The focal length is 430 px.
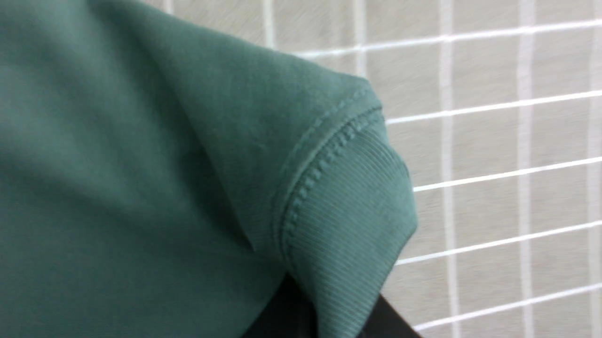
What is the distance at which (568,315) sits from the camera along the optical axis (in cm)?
25.0

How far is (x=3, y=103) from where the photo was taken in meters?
0.165

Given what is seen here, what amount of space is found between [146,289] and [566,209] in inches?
8.84

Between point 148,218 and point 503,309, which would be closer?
point 148,218

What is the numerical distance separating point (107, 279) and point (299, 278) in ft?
0.390

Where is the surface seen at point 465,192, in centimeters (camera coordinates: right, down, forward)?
(8.4, 0.9, 23.0)

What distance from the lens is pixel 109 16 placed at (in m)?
0.165

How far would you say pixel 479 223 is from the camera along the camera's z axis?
0.234 meters

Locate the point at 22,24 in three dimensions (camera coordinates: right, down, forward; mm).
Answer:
(-107, -57, 159)

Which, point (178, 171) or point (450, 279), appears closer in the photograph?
point (178, 171)

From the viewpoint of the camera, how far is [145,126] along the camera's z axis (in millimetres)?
171

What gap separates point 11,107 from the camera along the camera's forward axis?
0.542 feet

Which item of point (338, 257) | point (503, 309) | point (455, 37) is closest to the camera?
point (338, 257)

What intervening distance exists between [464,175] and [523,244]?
56 mm

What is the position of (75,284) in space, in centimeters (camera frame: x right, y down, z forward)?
(-9.8, 4.5, 17.9)

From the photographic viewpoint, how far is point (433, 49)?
211mm

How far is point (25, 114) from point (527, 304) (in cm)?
26.7

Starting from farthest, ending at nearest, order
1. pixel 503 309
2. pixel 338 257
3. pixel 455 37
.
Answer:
pixel 503 309 → pixel 455 37 → pixel 338 257

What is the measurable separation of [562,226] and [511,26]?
0.116 m

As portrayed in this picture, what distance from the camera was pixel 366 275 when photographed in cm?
9.1

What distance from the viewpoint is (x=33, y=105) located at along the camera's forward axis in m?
0.166

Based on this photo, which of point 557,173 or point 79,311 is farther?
point 557,173

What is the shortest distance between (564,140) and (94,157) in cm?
23.4
